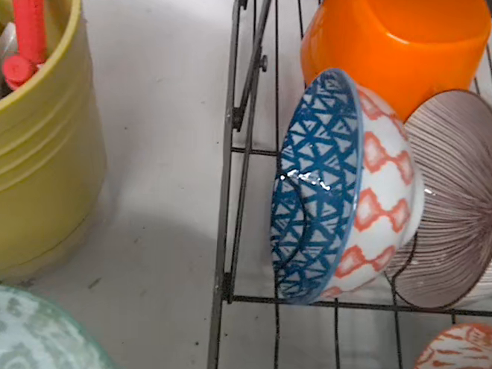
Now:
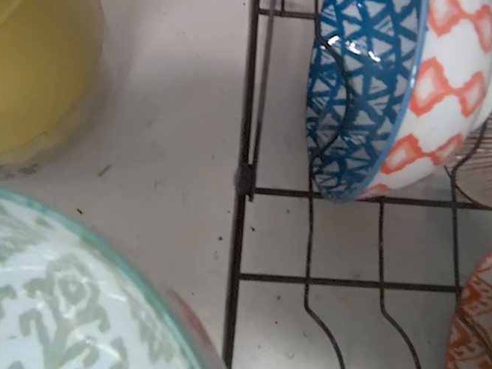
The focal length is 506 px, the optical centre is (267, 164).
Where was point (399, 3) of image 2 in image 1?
[342, 145]
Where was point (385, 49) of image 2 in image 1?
[333, 180]
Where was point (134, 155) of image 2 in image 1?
[122, 269]
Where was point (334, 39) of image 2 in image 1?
[292, 171]
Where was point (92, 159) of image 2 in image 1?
[84, 274]
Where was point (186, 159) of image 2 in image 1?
[168, 273]
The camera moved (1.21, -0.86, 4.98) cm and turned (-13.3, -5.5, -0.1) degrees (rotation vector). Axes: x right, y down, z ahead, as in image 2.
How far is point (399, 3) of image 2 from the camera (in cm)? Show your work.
Same point in image 1: (342, 145)
Lens distortion: small, but non-square pixels can throw off triangulation
Estimated depth ~ 24.3 cm
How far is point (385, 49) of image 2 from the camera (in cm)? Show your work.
Same point in image 1: (333, 180)
Lens distortion: small, but non-square pixels can throw off triangulation
Estimated depth ~ 25.4 cm
